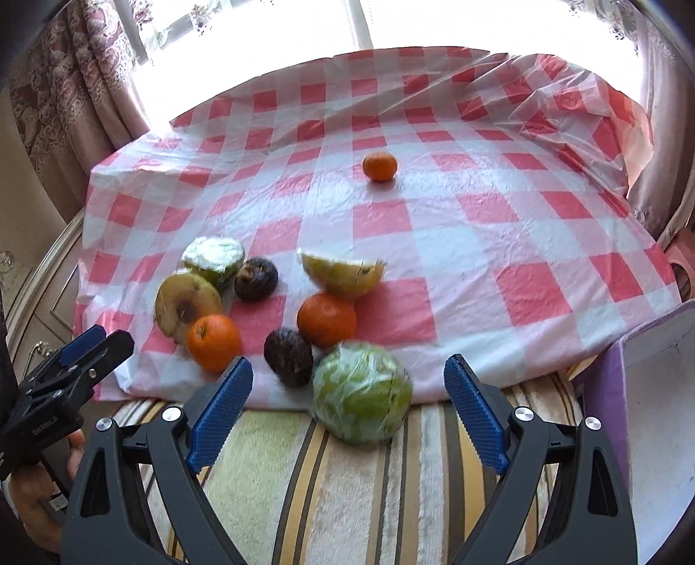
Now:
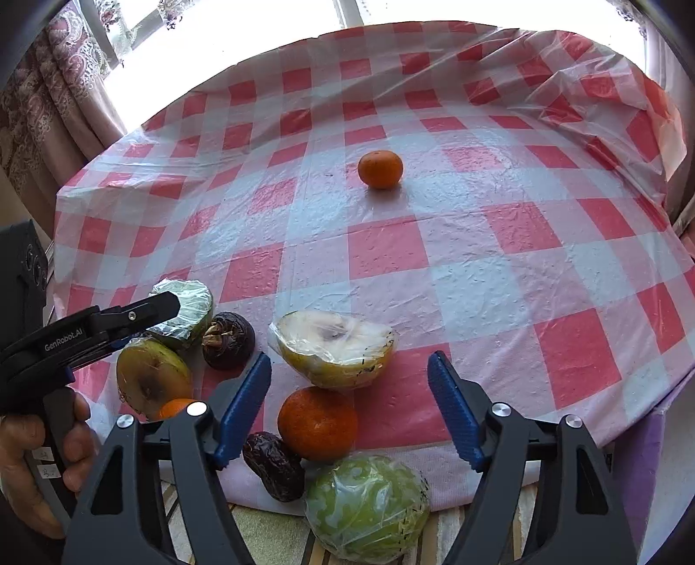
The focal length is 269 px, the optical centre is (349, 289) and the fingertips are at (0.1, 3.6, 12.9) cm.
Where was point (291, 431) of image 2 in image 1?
[307, 319]
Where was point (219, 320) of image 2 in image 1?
[250, 261]
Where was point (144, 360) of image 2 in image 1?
[186, 285]
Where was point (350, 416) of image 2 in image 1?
[351, 312]
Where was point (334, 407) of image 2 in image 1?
[340, 303]
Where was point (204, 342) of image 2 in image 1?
[239, 274]
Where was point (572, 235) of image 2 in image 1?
[530, 214]
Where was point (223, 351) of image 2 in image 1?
[252, 282]
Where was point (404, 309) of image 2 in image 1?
[392, 255]
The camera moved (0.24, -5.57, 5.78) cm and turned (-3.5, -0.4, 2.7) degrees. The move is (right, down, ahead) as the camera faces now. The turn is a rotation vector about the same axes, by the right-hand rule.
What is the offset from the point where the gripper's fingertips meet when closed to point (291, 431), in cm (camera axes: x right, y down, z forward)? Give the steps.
Same point in image 1: (307, 319)
Lens distortion: too large to triangulate
Depth by eye ≈ 10.9 cm
Right of the camera ≈ -2.7 cm
Down from the camera ≈ 6.5 cm
From the fingertips = (right, down, depth) - fingertips = (-2.7, 6.5, 10.9) - (0.1, 3.6, 12.9) = (-2.8, 2.9, -2.0) cm
Between the fingers? no
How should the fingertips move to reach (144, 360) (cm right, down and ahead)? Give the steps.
Same point in image 1: (186, 285)
Lens distortion: too large to triangulate
Depth by eye ≈ 13.4 cm
Right of the camera ≈ -13.5 cm
Down from the camera ≈ 4.7 cm
From the fingertips = (right, down, depth) - fingertips = (-13.5, 4.7, 13.4) - (0.1, 3.6, 12.9) = (-13.6, 1.1, 0.5) cm
Between the fingers? no
